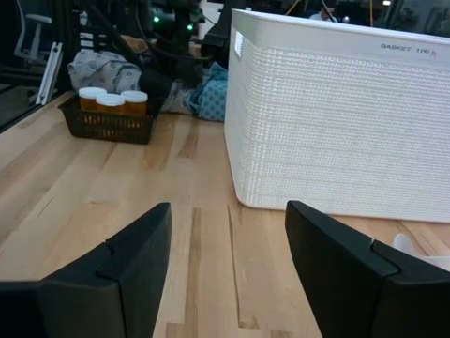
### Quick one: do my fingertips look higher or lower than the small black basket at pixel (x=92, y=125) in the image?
lower

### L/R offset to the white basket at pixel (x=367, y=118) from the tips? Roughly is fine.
160 mm to the right

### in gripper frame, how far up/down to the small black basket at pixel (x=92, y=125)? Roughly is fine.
50 mm down

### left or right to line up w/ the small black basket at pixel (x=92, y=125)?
left

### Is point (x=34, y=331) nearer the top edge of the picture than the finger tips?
no

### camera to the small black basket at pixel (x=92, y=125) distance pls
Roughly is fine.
485 mm

